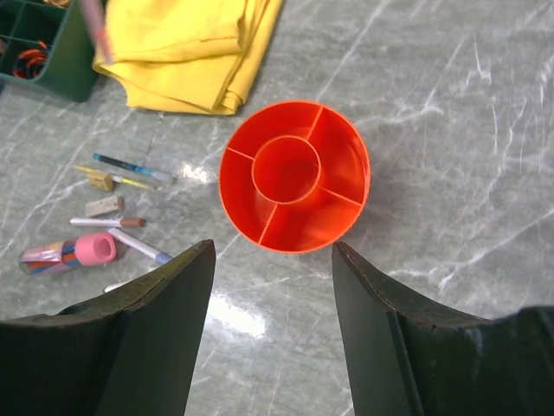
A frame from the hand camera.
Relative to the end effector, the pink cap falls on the left.
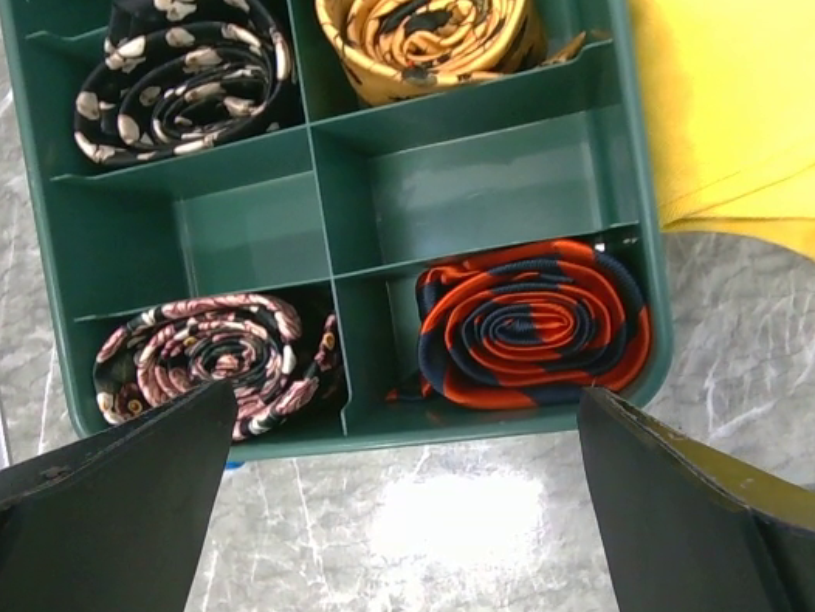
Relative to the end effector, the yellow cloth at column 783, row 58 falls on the right.
